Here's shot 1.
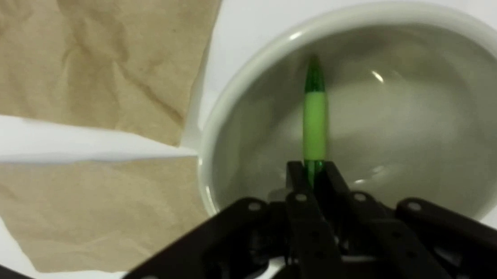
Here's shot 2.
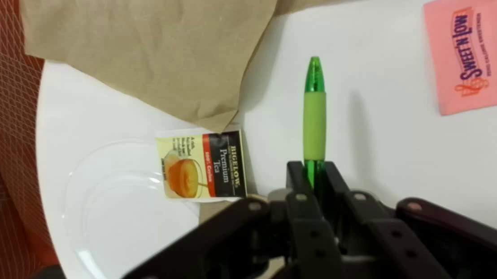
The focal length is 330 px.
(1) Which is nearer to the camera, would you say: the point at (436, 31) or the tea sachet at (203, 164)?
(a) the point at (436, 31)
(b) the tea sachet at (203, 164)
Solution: (a) the point at (436, 31)
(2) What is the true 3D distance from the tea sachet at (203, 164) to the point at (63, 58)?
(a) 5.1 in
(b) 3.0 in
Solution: (a) 5.1 in
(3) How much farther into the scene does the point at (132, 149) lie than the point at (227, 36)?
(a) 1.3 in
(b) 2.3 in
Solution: (b) 2.3 in
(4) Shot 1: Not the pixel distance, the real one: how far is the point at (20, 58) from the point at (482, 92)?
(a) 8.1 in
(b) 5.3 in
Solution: (a) 8.1 in
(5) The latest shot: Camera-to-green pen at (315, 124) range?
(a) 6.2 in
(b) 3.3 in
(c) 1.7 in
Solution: (a) 6.2 in
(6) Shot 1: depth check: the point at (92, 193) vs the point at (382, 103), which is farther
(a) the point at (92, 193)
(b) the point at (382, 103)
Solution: (a) the point at (92, 193)
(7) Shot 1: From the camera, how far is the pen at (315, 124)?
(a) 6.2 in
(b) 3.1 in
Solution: (a) 6.2 in
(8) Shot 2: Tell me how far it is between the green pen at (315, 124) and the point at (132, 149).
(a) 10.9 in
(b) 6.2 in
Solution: (b) 6.2 in
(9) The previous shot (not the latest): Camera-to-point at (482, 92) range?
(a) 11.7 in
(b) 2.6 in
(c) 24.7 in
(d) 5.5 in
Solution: (d) 5.5 in
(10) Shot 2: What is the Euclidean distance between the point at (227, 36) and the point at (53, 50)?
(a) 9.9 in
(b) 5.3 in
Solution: (b) 5.3 in
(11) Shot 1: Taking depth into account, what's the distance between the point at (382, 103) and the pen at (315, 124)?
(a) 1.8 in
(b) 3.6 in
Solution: (a) 1.8 in
